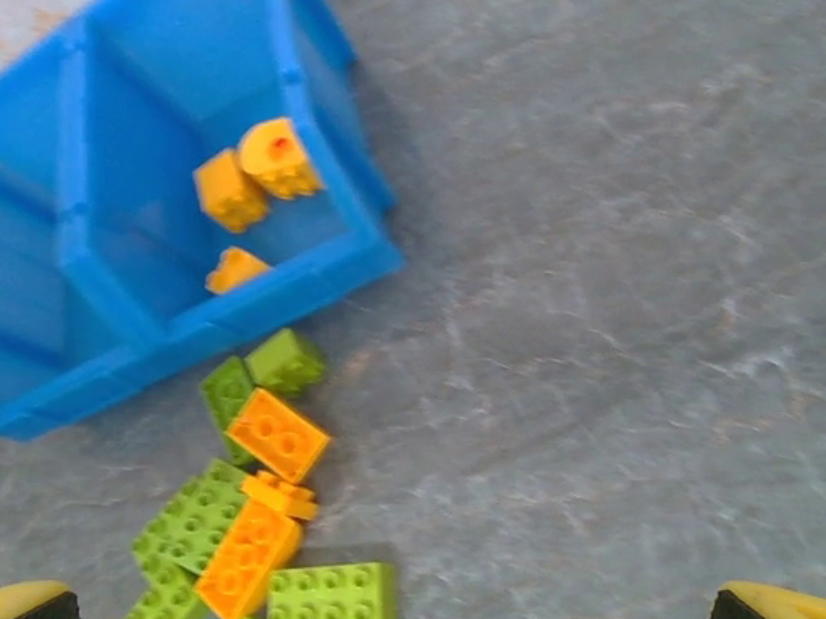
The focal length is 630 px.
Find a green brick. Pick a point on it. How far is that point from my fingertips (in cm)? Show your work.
Where the fingertips would meet: at (392, 610), depth ≈ 9.3 cm
Green brick: at (333, 598), depth ≈ 31.3 cm
Ahead = object depth - fingertip depth = 31.3 - 9.3 = 22.0 cm
Right of the fingertips ≈ -2.8 cm
Down from the fingertips ≈ 7.7 cm
Straight-line distance = √(ahead² + right² + down²) = √(22.0² + (-2.8)² + 7.7²) = 23.5 cm
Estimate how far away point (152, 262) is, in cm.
38.1
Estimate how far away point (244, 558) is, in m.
0.345
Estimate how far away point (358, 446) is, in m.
0.354
